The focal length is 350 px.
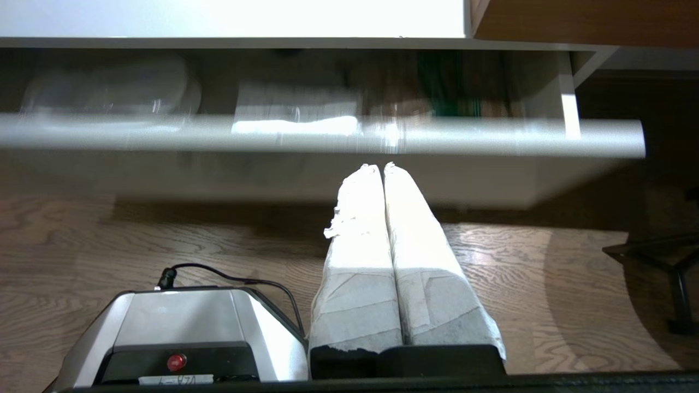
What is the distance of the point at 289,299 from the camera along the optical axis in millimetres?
858

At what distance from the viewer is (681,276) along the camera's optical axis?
2.854 feet

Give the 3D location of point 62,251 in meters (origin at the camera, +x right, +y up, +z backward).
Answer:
(-0.772, -0.139, -0.922)

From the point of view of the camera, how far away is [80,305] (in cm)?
88.6

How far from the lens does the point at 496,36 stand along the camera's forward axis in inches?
13.15

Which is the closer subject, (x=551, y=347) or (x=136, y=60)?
(x=136, y=60)

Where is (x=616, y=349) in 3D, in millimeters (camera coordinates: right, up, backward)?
(627, -357, -824)

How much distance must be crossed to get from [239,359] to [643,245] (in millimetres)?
907

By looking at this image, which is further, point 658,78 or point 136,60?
point 658,78

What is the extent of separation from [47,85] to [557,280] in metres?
1.077

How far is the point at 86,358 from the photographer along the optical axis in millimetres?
601

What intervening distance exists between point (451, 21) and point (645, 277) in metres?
0.900

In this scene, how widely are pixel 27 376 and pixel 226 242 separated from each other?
0.577m

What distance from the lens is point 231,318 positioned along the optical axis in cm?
60.8

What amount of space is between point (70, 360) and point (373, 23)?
2.409ft

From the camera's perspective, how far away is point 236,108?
1.706 ft

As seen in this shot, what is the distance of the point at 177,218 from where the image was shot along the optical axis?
0.920m

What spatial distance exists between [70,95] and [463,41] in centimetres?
54.8

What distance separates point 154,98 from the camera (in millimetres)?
505

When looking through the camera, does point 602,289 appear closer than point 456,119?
No

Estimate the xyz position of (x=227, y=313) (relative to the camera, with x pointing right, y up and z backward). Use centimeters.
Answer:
(-21.7, -19.9, -61.0)
